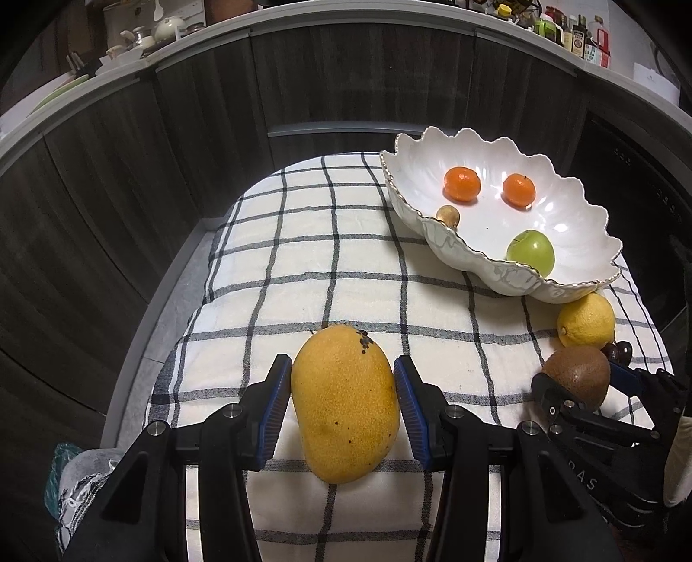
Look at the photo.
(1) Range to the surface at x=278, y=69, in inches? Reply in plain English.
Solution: The surface at x=278, y=69 appears at a camera distance of 20.4 inches.
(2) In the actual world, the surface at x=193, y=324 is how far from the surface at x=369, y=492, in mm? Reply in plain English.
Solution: The vector from the surface at x=193, y=324 to the surface at x=369, y=492 has a length of 192 millimeters.
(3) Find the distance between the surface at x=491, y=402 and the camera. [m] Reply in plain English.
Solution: The distance between the lens and the surface at x=491, y=402 is 0.158 meters.
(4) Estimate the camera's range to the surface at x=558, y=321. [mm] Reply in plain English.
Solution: The range from the camera to the surface at x=558, y=321 is 173 millimeters.
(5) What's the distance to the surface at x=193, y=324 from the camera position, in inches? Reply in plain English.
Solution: Looking through the camera, the surface at x=193, y=324 is about 8.2 inches away.
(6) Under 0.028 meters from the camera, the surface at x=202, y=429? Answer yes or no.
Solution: No
